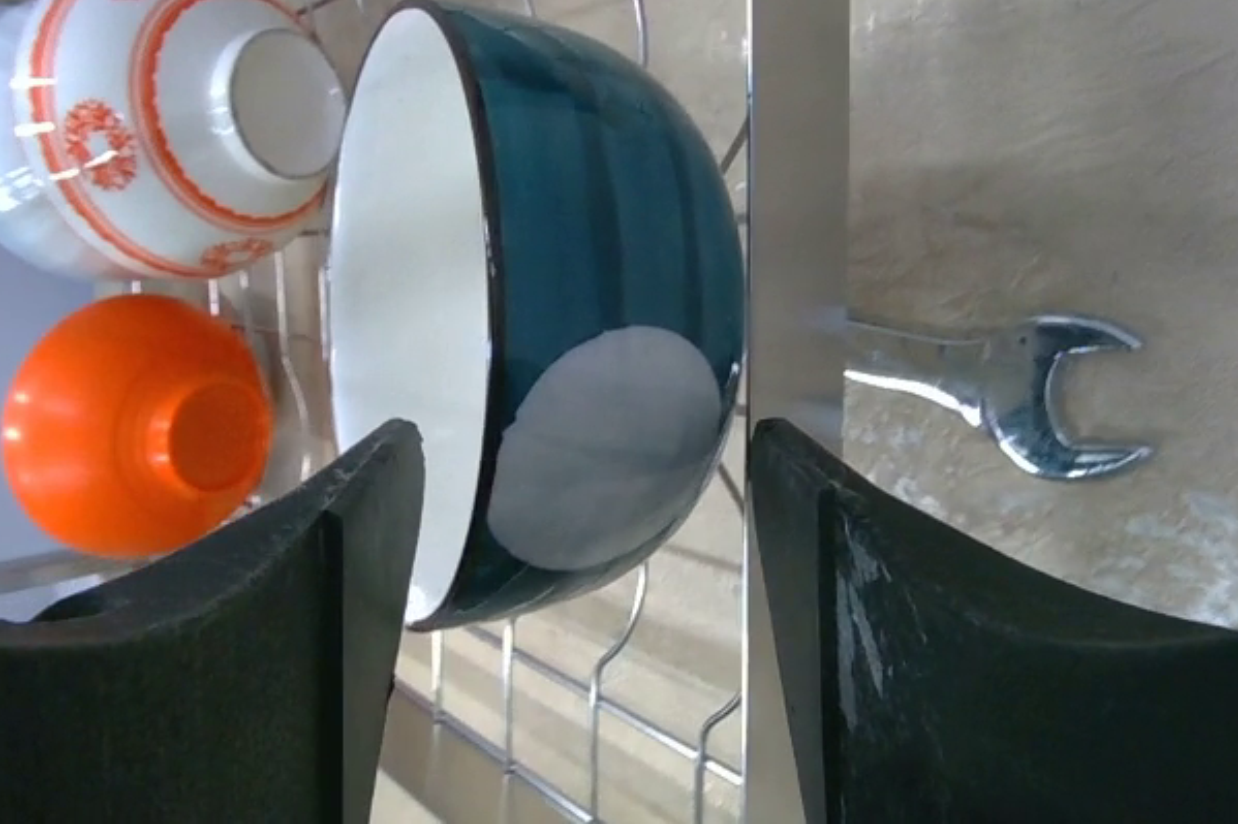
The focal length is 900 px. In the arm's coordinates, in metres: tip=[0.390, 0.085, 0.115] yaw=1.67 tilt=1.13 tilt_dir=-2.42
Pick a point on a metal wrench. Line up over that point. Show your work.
Metal wrench: pixel (982, 374)
Going straight down, the gripper lands at: (913, 388)
Gap right in the image: about 0.018 m
Gap up in the image: about 0.004 m
Image right, in the arm's axes = (cos(yaw), sin(yaw)) = (cos(1.67), sin(1.67)) = (-0.099, 0.995)
Image up, in the arm's axes = (-sin(yaw), cos(yaw)) = (-0.995, -0.099)
Move = gap right * image right + gap up * image up = 0.018 * (-0.099, 0.995) + 0.004 * (-0.995, -0.099) = (-0.006, 0.018) m
New position = tip + move = (0.390, 0.085) + (-0.006, 0.018) = (0.384, 0.103) m
Distance to move = sqrt((-0.006)^2 + 0.018^2) = 0.019 m
Lined up before moving (within 0.02 m)? 0.019 < 0.02, so yes
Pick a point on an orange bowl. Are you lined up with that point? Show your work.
Orange bowl: pixel (137, 416)
Going straight down, the gripper lands at: (913, 388)
Gap right in the image: about -0.277 m
Gap up in the image: about -0.030 m
Image right, in the arm's axes = (cos(yaw), sin(yaw)) = (cos(1.67), sin(1.67)) = (-0.099, 0.995)
Image up, in the arm's axes = (-sin(yaw), cos(yaw)) = (-0.995, -0.099)
Move = gap right * image right + gap up * image up = -0.277 * (-0.099, 0.995) + (-0.030) * (-0.995, -0.099) = (0.057, -0.273) m
New position = tip + move = (0.390, 0.085) + (0.057, -0.273) = (0.447, -0.188) m
Distance to move = sqrt(0.057^2 + (-0.273)^2) = 0.279 m
Lined up (within 0.02 m)? 0.279 >= 0.02, so no
